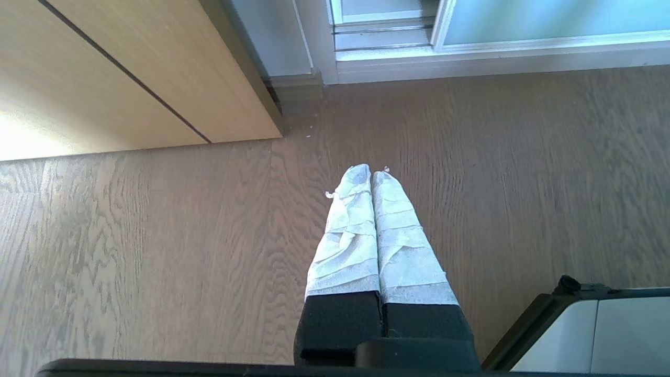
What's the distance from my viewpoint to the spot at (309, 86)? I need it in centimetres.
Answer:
73.6cm
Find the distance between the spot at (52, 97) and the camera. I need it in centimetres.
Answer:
54.0cm
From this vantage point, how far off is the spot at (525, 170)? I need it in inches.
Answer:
27.4in
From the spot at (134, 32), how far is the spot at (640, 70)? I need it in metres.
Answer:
0.950m
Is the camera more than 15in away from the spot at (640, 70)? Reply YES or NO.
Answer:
YES
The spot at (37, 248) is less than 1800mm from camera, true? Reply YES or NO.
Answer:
YES
